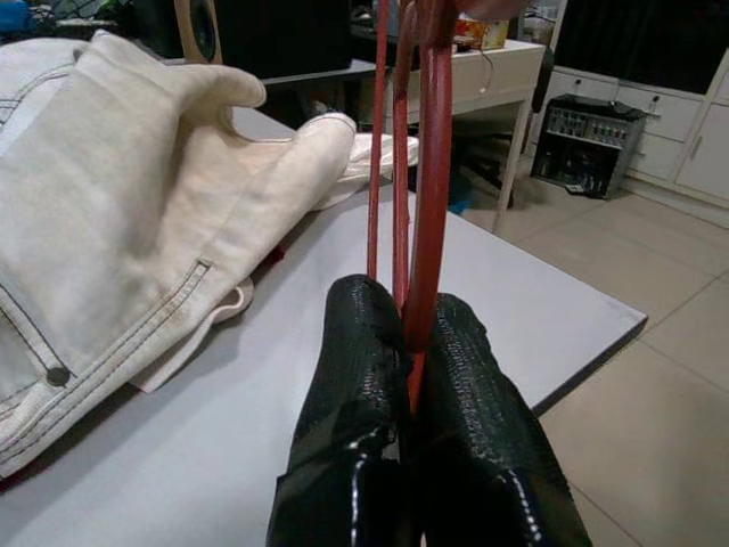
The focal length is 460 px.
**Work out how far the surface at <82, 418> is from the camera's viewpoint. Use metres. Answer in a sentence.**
The camera is separated from the surface at <82, 418> by 0.228 m.

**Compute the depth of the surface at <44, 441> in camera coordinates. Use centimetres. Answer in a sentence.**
The distance between the lens and the surface at <44, 441> is 19.5 cm.

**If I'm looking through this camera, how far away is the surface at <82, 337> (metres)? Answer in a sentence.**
The surface at <82, 337> sits 0.208 m from the camera.

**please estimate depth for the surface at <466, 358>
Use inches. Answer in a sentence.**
From where the picture was taken, the surface at <466, 358> is about 2.7 in away.

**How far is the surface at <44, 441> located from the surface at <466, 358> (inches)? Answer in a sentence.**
Going straight from the surface at <44, 441> to the surface at <466, 358> covers 8.1 in.

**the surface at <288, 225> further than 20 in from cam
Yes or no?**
No.

